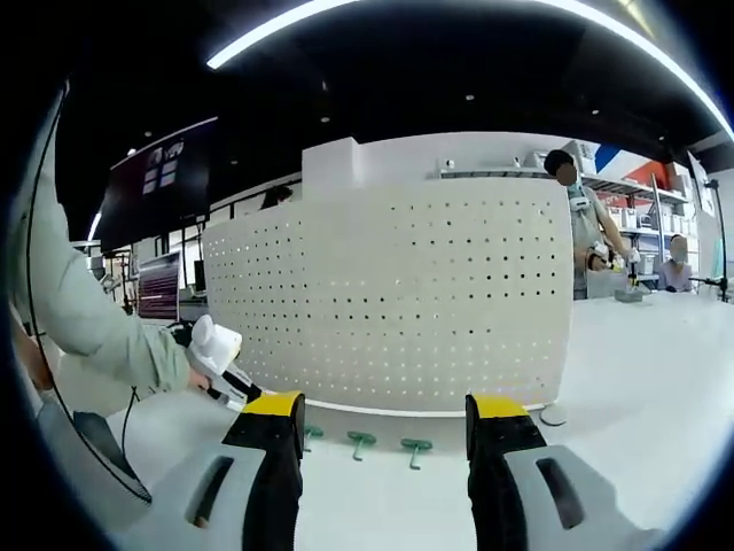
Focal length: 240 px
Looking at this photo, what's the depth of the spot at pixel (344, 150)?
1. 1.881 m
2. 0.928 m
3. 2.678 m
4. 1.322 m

3.

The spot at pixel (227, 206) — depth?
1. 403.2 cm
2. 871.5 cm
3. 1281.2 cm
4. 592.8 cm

1.

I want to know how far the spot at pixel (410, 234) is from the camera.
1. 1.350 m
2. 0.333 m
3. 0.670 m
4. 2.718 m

2.

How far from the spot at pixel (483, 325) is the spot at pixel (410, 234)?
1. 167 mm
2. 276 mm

1.

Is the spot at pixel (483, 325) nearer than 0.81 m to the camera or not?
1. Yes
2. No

1.

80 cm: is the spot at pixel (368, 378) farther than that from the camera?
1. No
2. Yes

1.

